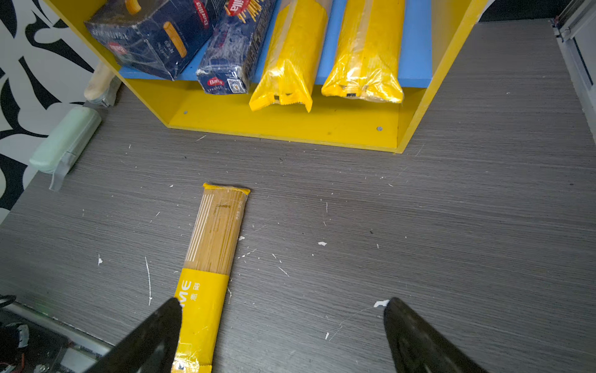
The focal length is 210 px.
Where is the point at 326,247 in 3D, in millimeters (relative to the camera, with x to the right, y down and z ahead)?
(65, 87, 325)

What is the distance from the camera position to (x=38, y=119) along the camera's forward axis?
56.6 cm

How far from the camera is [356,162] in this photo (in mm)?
372

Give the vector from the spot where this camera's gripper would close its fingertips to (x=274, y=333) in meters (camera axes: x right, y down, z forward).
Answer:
(-0.014, 0.141, 0.199)

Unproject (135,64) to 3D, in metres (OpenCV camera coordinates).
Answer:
(-0.228, -0.177, 0.318)

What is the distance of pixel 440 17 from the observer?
23.7 cm

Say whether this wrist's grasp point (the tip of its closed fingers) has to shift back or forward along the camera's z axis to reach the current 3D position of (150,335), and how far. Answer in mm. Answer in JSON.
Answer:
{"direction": "back", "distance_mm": 23}

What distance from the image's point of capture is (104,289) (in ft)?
1.208

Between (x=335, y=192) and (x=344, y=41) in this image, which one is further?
(x=335, y=192)

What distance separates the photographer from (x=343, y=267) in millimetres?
310

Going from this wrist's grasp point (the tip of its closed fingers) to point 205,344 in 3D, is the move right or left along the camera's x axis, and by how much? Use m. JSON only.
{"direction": "left", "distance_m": 0.107}

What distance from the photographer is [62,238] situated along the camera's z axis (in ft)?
1.407

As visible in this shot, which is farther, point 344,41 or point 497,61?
point 497,61

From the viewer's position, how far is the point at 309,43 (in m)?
0.250

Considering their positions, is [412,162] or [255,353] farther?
[412,162]

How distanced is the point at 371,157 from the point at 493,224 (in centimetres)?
18.9

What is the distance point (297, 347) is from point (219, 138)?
15.12 inches

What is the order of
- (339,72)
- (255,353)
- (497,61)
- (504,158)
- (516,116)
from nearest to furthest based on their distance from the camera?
1. (339,72)
2. (255,353)
3. (504,158)
4. (516,116)
5. (497,61)

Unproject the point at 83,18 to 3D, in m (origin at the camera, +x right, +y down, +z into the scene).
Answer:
(-0.301, -0.239, 0.312)

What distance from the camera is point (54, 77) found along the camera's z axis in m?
0.586

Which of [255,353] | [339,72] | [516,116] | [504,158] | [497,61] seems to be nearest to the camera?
[339,72]

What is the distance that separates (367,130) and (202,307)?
14.94 inches

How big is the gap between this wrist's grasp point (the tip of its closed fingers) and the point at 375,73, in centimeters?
21.9

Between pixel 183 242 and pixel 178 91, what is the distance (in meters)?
0.338

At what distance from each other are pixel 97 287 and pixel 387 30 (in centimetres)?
57.4

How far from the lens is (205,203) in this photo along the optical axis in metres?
0.368

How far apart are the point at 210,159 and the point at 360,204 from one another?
30.6cm
